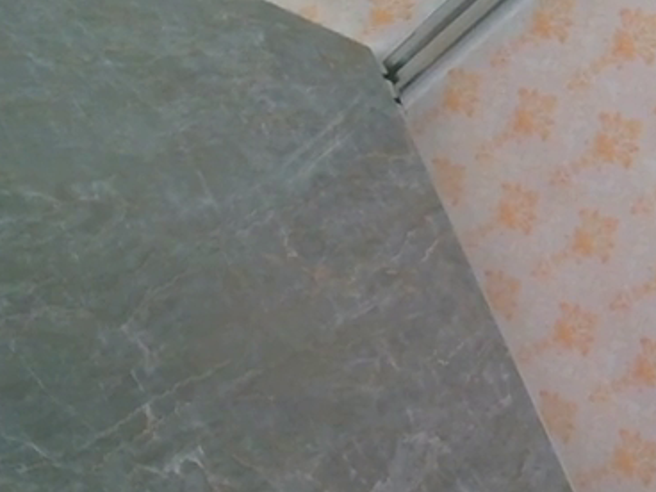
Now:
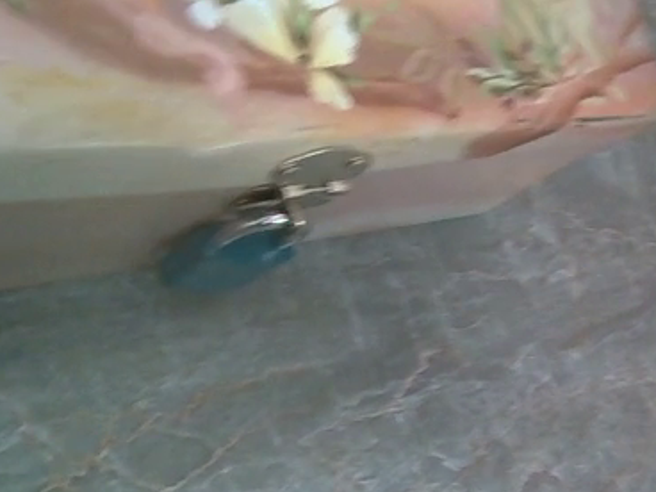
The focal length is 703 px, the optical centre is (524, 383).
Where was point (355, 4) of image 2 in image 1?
out of view
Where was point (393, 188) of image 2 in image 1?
out of view
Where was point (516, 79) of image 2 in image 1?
out of view
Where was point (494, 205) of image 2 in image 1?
out of view
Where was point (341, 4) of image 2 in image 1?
out of view
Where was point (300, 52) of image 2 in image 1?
out of view
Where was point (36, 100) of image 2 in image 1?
out of view
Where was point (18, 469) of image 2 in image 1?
out of view
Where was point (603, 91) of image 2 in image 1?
out of view
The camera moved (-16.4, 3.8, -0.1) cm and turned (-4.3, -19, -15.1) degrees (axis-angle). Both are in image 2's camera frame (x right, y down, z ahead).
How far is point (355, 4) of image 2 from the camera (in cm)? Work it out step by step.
In image 1: out of view, so can't triangulate
Depth ≈ 14.6 cm
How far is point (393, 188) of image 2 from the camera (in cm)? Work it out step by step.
In image 1: out of view, so can't triangulate
Depth ≈ 18.5 cm
